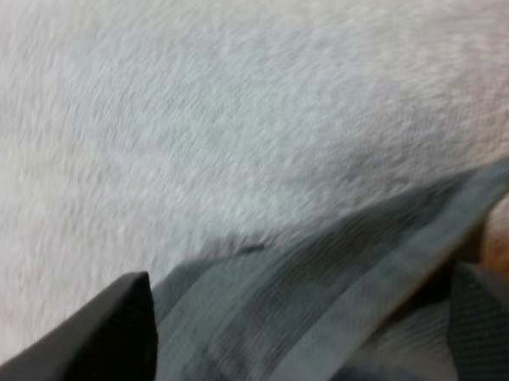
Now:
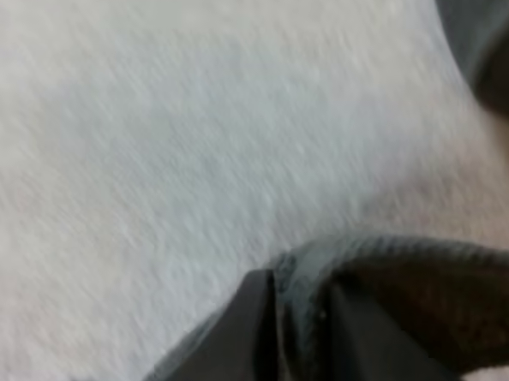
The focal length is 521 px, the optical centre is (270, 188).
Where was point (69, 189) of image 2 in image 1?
[126, 6]
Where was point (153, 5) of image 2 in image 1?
out of view
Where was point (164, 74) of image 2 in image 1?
out of view
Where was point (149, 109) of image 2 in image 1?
out of view
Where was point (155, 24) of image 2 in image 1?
out of view
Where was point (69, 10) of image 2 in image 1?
out of view
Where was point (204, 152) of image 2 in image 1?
out of view
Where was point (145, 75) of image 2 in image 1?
out of view
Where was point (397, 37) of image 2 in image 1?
out of view
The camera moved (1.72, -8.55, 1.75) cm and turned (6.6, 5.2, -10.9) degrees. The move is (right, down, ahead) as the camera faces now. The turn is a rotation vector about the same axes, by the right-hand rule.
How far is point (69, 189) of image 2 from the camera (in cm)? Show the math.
Match in image 1: (126, 6)
Lens distortion: small
Corrected for the turn = (126, 6) rotated by (-6.6, -5.2, 10.9) degrees = (112, 39)
Shift in y = 39 - 189 = -150 px
Pixels from centre = 39 - 188 = -149 px
Depth = (focal length · move down - pixels from centre · move ahead) / shift = (521 · (-8.55) - (-149) · 1.75) / (-150) = (-4454.55 - (-260.75)) / (-150) = -4193.8 / (-150) = 28.0 cm
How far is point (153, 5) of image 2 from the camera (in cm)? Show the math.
Match in image 1: out of view, so can't triangulate
Depth by eye ≈ 28.5 cm
